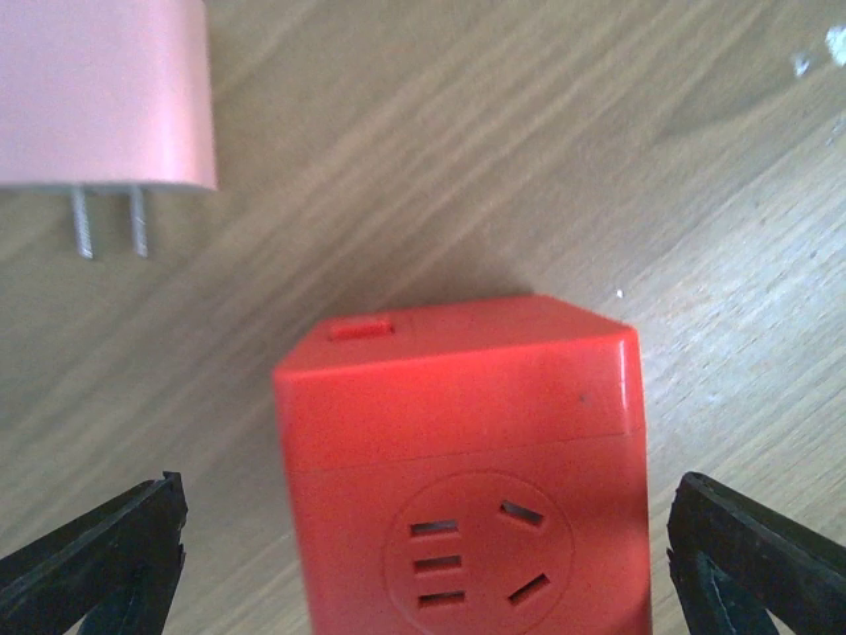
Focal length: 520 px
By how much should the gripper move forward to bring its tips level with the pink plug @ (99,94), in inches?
In the pointing direction, the distance still to close between the jaws and the pink plug @ (99,94) is 1.5 in.
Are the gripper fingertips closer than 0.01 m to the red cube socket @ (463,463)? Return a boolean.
False
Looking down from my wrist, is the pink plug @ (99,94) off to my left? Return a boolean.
True
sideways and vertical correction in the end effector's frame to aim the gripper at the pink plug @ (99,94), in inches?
In the gripper frame, pointing the fingers straight at the pink plug @ (99,94) calls for a shift of 2.5 in to the left and 2.7 in up.
